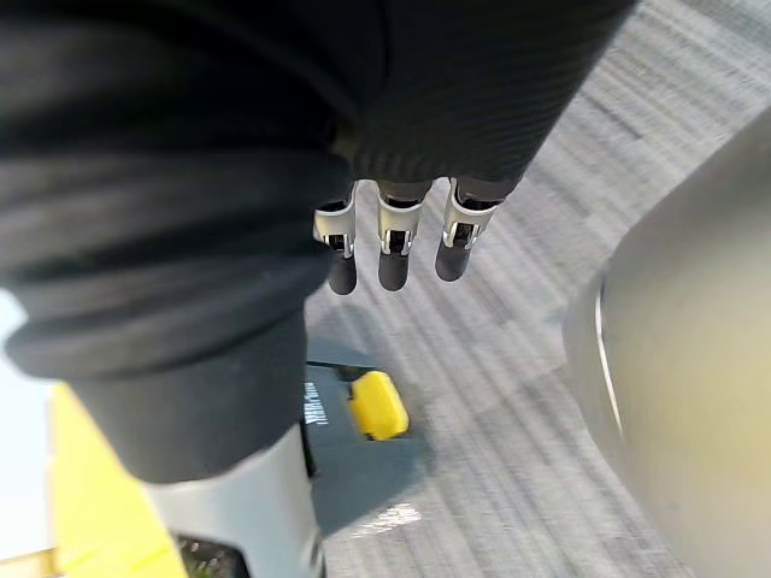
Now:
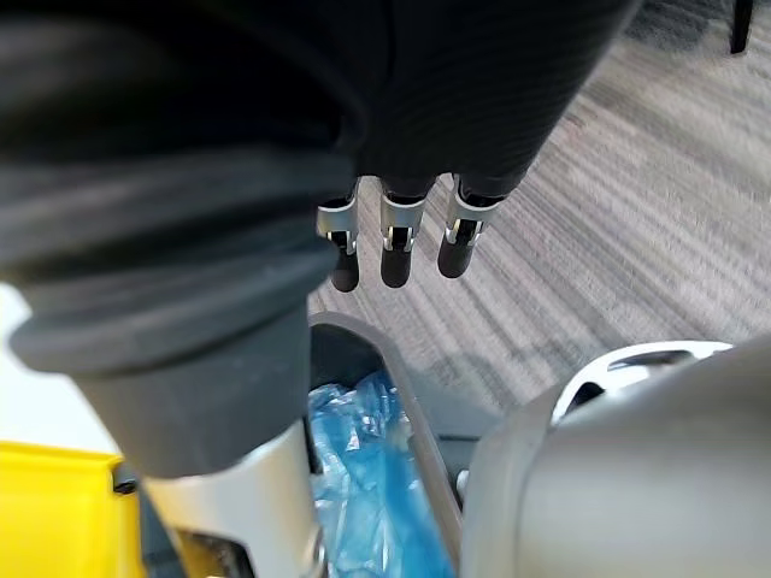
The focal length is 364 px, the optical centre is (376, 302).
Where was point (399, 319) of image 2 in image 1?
hidden
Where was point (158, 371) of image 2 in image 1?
on the gripper
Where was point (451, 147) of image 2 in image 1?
on the gripper
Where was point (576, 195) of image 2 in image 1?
hidden
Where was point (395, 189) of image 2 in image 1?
on the gripper
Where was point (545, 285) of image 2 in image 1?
hidden
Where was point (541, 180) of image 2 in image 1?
hidden
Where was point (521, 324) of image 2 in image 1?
hidden
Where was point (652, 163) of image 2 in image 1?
hidden
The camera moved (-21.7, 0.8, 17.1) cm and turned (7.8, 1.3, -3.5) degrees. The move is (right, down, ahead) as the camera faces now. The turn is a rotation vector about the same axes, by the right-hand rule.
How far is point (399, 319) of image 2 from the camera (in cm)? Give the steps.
Same point in image 1: hidden, so can't triangulate
Estimated depth ≈ 68.3 cm
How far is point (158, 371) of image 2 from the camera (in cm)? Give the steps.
Same point in image 1: it moves with the camera, so can't triangulate
Estimated depth ≈ 5.0 cm
